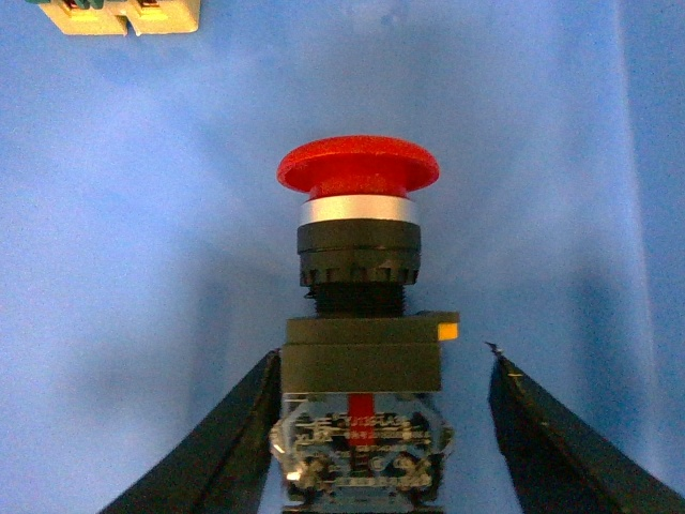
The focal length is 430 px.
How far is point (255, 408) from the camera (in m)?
0.08
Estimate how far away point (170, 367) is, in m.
0.12
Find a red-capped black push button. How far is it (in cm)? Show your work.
Location: (360, 182)
Edges: (278, 168), (438, 165)
Span in pixels = sqrt((438 - 278)^2 + (168 - 165)^2) = 160 px
Actual span ≈ 3.3 cm
Depth = focal length * actual span / span in pixels = 430 * 3.3 / 160 = 8.9 cm
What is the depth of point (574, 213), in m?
0.12
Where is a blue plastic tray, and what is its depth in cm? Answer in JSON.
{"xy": [128, 236], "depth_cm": 12.5}
